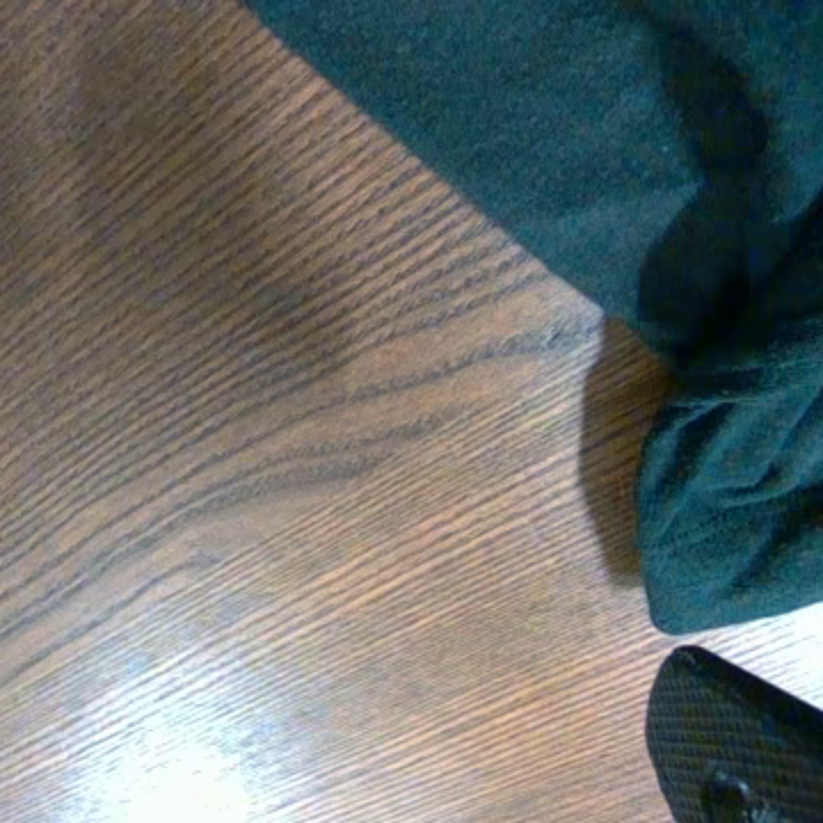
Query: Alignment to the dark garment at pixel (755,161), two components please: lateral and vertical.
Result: 7.0 cm to the right and 5.9 cm up.
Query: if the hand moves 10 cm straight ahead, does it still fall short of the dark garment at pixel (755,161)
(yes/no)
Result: No.
